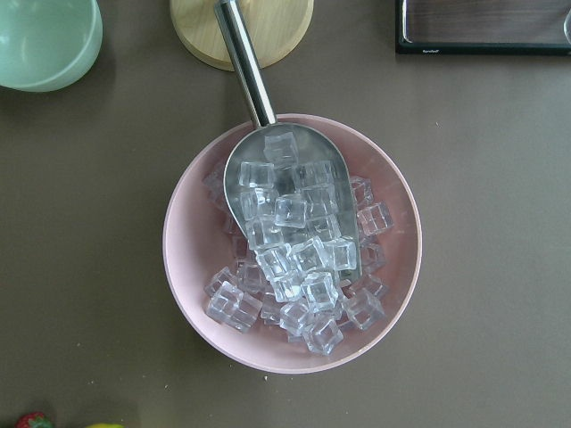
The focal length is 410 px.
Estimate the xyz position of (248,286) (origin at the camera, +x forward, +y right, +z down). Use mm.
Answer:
(350, -32, 63)

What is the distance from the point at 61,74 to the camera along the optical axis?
378mm

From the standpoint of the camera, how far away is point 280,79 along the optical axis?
429 millimetres

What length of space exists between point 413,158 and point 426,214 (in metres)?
0.058

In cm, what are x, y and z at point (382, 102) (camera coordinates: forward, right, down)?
(42.1, 9.8, -11.3)

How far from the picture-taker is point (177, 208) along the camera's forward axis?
330mm

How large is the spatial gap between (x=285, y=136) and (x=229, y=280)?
5.30 inches

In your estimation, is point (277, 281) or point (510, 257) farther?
point (510, 257)

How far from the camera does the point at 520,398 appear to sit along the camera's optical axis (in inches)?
15.30

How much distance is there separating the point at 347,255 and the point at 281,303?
0.233 ft

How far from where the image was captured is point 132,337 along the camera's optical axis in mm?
408

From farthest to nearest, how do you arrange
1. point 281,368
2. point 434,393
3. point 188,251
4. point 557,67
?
point 557,67 > point 434,393 > point 188,251 > point 281,368

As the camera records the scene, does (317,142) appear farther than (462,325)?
No

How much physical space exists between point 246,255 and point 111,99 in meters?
0.225

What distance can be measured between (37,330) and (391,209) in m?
0.365

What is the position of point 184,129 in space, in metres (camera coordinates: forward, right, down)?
(0.427, -0.106, -0.086)

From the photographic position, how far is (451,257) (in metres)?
0.404

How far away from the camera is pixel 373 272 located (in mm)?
365

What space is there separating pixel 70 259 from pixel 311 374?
0.268m

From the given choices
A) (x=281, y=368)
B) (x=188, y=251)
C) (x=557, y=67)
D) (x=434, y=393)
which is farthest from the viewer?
(x=557, y=67)

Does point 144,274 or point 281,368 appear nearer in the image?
point 281,368

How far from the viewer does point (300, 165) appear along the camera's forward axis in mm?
328

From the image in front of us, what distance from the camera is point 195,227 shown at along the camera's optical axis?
358 millimetres
